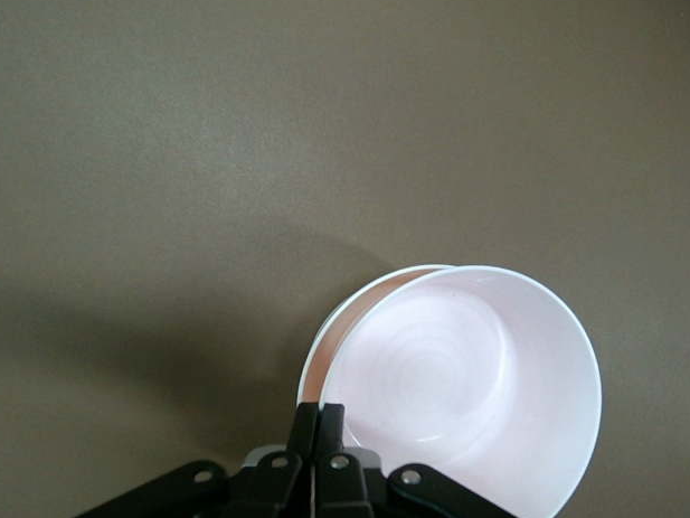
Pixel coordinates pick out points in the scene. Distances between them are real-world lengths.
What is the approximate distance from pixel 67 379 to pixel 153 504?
0.12m

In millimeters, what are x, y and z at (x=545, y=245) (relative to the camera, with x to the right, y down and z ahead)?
(116, -8, 251)

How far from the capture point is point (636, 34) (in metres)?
0.26

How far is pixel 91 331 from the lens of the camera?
0.631 feet

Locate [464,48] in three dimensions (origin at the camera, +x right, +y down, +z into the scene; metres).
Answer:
(0.064, -0.113, 0.232)

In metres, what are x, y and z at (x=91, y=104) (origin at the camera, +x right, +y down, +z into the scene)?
(-0.111, -0.067, 0.189)

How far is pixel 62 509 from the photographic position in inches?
7.58

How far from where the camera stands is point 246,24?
20.4cm

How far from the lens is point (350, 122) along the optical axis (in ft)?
0.72

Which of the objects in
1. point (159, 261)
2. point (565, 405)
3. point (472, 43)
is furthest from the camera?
point (472, 43)

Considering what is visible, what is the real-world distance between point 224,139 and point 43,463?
167mm

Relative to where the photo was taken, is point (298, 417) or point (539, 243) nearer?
point (298, 417)

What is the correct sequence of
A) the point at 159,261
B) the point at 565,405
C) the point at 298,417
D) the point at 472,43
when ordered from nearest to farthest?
the point at 298,417 < the point at 565,405 < the point at 159,261 < the point at 472,43

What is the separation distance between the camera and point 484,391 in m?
0.20

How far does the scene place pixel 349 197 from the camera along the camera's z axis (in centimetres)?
22.0

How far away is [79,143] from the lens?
0.618ft

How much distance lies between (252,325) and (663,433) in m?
0.28

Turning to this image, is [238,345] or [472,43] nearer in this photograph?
[238,345]

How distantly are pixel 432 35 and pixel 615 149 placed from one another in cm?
13.3

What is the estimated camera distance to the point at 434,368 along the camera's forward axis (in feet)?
0.66

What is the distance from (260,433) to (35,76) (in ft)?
0.62

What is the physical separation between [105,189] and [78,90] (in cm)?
4.3

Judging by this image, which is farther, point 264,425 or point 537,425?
point 264,425
